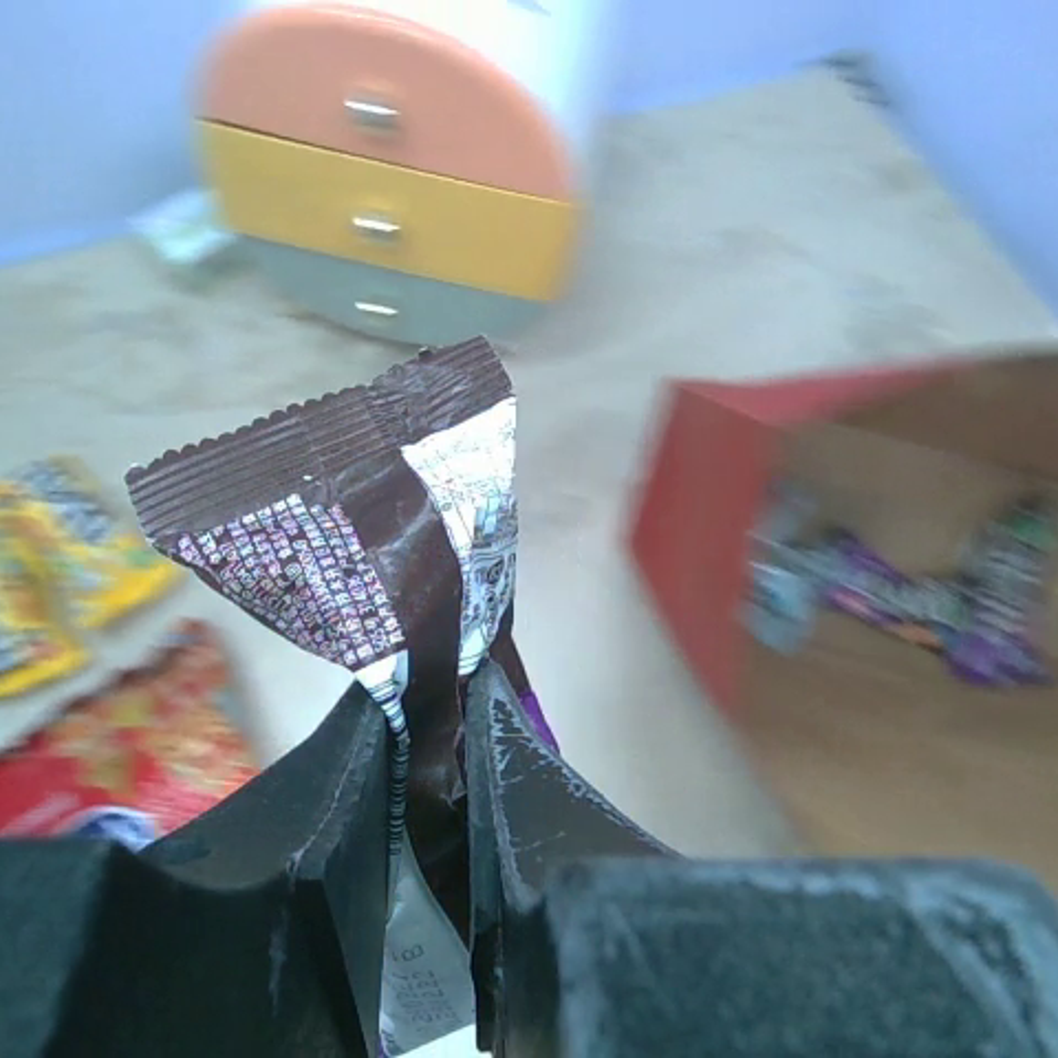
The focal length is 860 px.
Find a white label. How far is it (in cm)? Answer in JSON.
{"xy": [463, 463], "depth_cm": 13.5}
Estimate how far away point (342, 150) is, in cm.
47.4
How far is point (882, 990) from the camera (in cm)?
3.0
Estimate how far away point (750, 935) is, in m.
0.03
